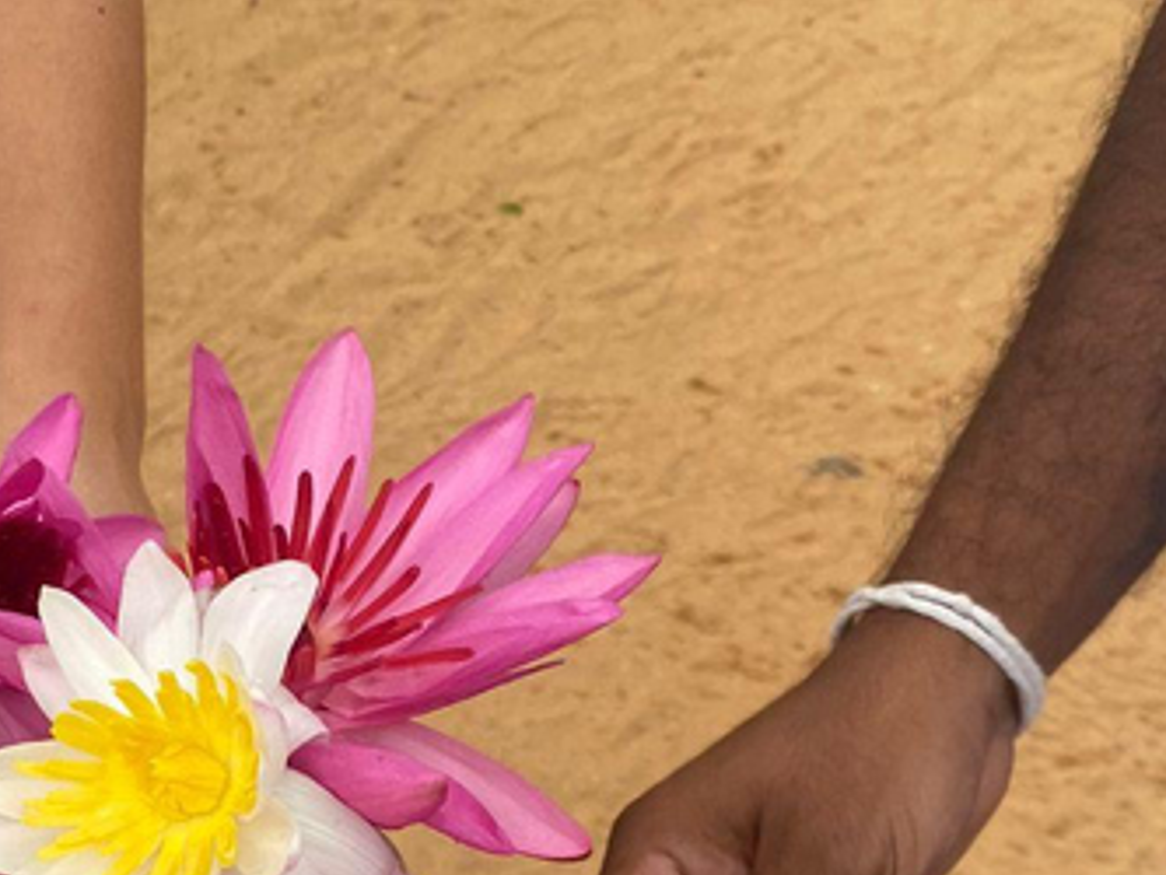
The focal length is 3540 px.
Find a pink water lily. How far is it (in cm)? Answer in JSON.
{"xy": [404, 589], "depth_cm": 69.1}
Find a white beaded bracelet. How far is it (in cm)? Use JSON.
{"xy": [964, 628], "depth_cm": 98.8}
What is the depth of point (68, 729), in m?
0.658
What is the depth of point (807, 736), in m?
0.976
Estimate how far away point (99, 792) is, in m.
0.660
